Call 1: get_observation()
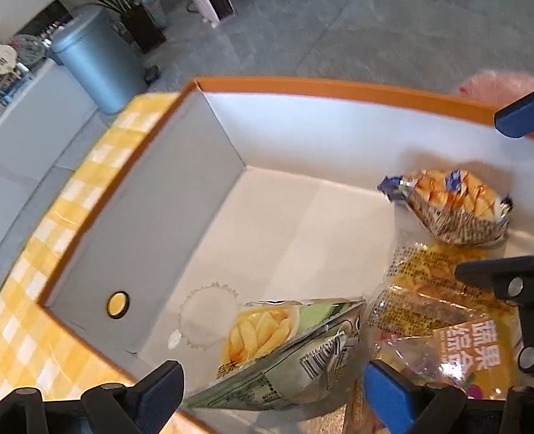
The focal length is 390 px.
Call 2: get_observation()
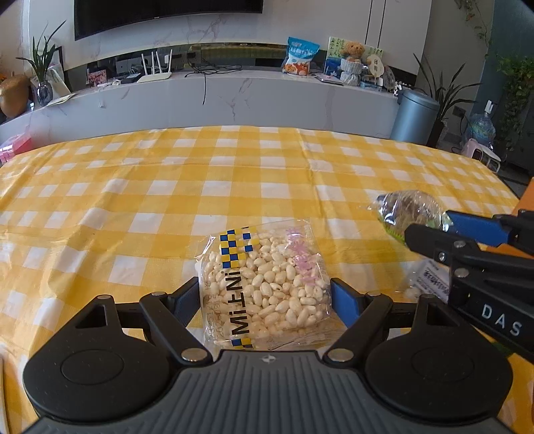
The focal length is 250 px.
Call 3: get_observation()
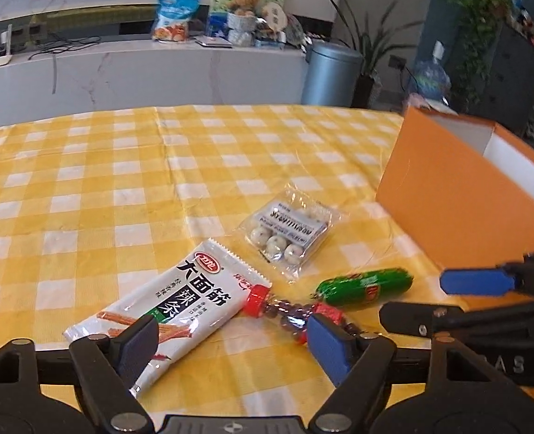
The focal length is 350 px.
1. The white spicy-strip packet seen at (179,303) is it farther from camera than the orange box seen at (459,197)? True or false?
false
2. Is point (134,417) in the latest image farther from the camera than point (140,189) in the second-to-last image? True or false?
false
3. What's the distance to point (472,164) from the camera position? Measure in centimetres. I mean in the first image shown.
approximately 22 cm
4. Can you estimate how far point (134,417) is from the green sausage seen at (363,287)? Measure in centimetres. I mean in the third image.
approximately 21 cm
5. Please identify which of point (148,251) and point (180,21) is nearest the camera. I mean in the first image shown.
point (148,251)
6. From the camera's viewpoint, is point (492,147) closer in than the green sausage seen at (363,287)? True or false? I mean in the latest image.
false
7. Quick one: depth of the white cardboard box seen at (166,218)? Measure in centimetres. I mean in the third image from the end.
approximately 30 cm
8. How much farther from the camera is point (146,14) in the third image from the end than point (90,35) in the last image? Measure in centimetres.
24 cm
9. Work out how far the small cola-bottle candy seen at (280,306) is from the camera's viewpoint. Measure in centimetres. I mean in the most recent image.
approximately 22 cm
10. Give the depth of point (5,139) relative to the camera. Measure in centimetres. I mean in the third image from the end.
approximately 118 cm
